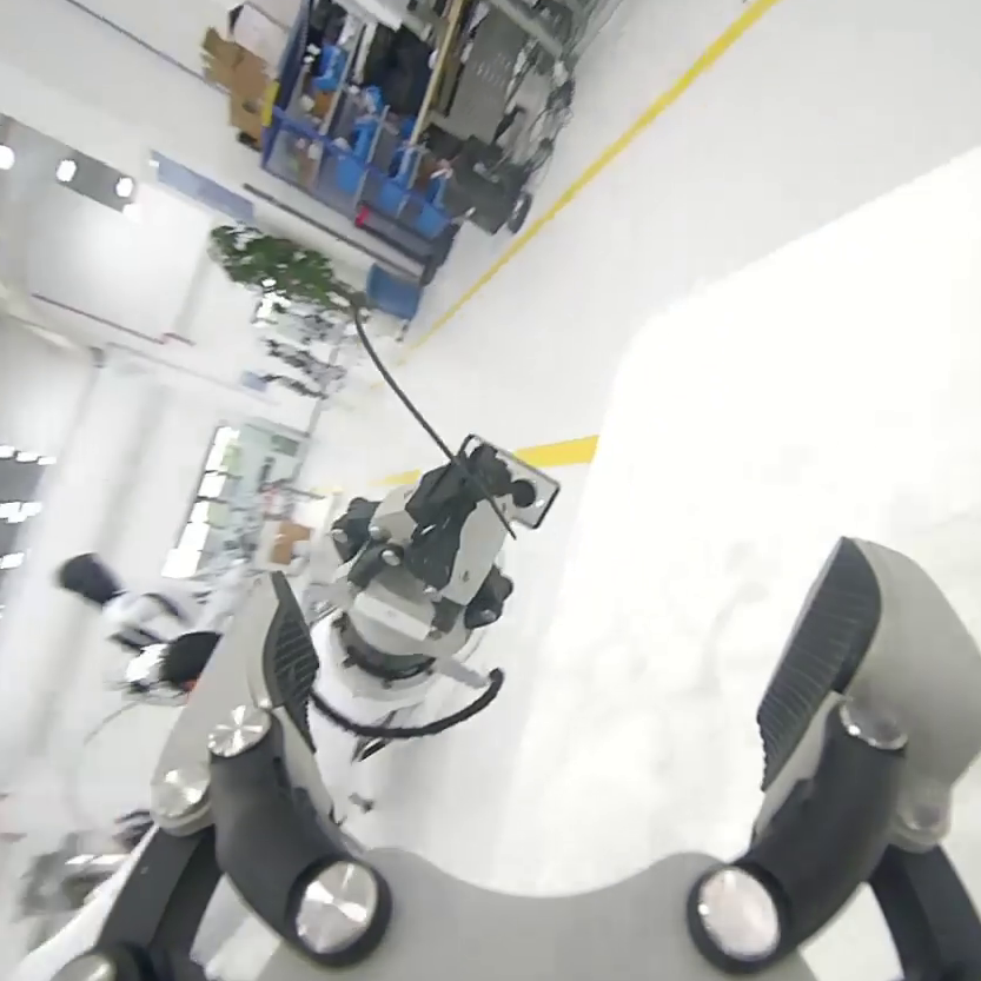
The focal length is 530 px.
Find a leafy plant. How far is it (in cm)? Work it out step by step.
Pixel: (283, 270)
Endpoints: (271, 295), (290, 239)
Apparent size = √((290 − 271)² + (295 − 239)²) = 59 px
Actual size ≈ 56.5 cm
Distance = focal length × actual size ÷ apparent size = 530 × 56.5 ÷ 59 = 507.5 cm
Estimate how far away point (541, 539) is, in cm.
206.4
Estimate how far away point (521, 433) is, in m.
2.490
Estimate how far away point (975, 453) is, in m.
0.250
